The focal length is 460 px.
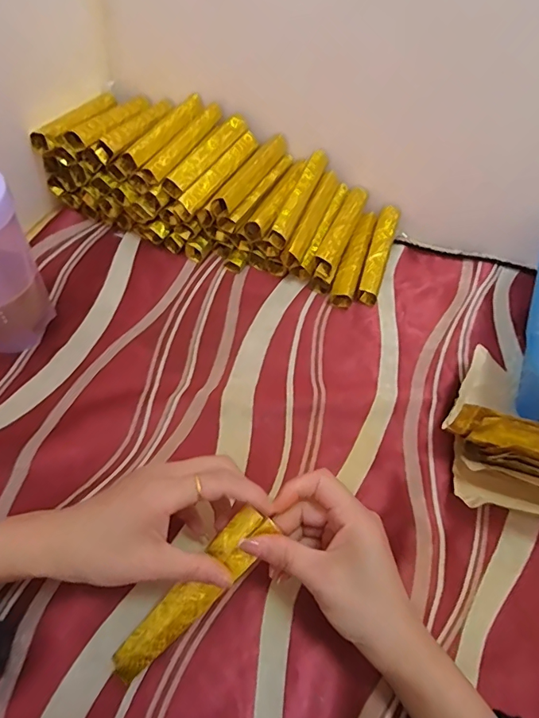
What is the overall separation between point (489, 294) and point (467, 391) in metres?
0.156

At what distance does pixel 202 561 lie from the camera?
0.902ft

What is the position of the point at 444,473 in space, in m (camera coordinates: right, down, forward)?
(0.144, 0.094, 0.375)

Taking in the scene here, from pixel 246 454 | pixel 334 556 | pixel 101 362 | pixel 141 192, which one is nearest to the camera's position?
pixel 334 556

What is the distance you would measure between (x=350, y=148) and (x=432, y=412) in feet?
1.385

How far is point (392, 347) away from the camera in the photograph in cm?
46.0

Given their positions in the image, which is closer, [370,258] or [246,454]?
[246,454]

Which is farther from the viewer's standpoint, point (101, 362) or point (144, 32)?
point (144, 32)

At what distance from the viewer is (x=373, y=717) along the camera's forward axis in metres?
0.280

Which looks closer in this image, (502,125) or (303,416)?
(303,416)

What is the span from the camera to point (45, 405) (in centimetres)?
39.9

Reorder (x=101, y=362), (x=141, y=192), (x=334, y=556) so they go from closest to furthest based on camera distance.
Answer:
(x=334, y=556), (x=101, y=362), (x=141, y=192)

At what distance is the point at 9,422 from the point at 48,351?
75 millimetres

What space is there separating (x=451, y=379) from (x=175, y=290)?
29.4 cm

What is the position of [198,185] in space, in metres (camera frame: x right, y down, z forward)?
(-0.074, -0.180, 0.473)

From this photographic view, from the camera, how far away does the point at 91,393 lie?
1.339ft

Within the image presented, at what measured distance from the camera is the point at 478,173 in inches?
25.75

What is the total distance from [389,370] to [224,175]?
0.886 ft

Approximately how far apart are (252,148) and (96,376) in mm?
304

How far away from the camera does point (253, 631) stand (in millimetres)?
312

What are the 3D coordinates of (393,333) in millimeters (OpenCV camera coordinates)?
(128, -26, 470)

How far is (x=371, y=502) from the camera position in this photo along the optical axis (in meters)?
0.367

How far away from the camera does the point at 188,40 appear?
54.7 cm
